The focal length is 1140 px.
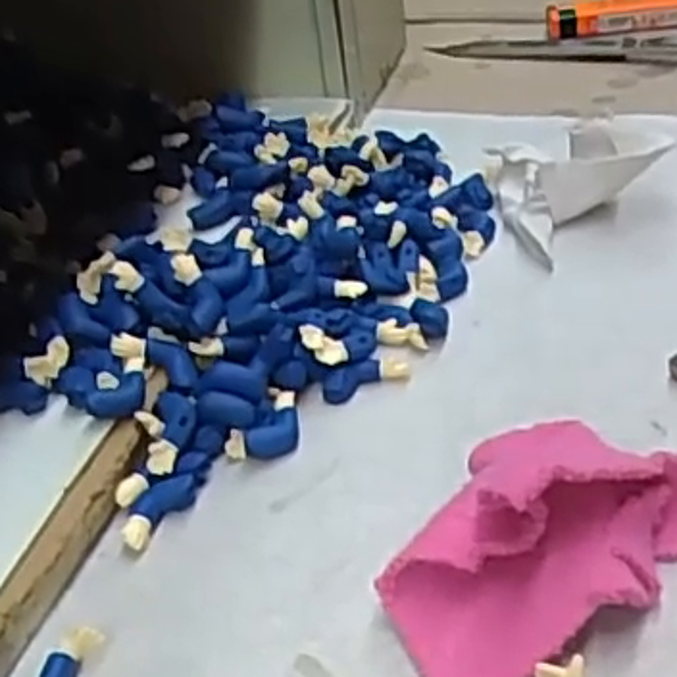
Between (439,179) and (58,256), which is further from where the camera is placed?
(439,179)

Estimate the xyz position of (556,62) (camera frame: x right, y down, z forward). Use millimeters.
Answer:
(106, -135, 557)

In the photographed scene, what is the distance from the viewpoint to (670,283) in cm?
39.4

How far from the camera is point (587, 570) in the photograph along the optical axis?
0.886 ft

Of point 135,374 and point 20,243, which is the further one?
point 20,243

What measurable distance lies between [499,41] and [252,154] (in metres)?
0.204

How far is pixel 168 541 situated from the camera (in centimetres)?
31.5

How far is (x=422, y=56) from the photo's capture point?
1.921 feet

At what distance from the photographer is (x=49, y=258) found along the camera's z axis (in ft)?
1.347

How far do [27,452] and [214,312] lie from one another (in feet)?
0.234

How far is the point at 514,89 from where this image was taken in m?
0.541

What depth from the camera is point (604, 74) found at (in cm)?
54.2

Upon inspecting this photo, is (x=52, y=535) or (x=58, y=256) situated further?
(x=58, y=256)

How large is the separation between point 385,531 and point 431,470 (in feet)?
0.084

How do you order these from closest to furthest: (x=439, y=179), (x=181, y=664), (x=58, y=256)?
(x=181, y=664) → (x=58, y=256) → (x=439, y=179)

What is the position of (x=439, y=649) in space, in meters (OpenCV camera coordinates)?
(0.024, 0.074, 0.271)

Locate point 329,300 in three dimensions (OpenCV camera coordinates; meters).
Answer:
(-0.003, -0.012, 0.379)

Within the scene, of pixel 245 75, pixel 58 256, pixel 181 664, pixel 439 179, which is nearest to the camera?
pixel 181 664

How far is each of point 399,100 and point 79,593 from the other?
32.2 cm

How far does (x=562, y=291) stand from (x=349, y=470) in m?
0.114

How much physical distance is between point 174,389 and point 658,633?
0.156m

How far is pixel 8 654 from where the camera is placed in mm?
276

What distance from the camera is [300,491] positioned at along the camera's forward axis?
325 mm
